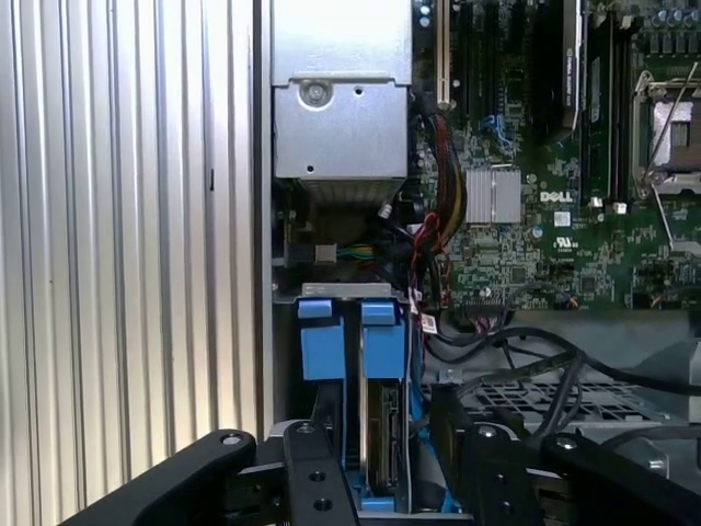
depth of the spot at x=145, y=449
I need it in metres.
approx. 0.360 m
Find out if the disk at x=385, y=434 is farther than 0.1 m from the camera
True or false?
true
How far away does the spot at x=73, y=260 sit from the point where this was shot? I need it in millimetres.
approx. 355 mm
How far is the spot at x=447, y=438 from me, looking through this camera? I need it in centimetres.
approx. 11.9 cm
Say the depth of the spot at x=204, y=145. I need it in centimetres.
approx. 35.9 cm
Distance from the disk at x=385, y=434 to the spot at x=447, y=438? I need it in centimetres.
approx. 11.0 cm
